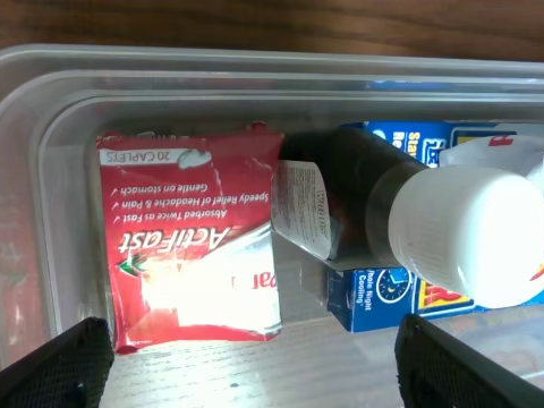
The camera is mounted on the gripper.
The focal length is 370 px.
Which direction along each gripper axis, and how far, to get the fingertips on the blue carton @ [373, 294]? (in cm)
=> right by 6 / down by 5 / forward by 7
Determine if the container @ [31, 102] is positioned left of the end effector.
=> Yes.
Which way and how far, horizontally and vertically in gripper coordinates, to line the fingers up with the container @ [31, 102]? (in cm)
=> left by 9 / up by 4
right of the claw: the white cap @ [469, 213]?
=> Yes.
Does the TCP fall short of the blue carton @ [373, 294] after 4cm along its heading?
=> Yes.
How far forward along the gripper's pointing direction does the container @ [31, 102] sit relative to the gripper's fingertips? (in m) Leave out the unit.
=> 0.08
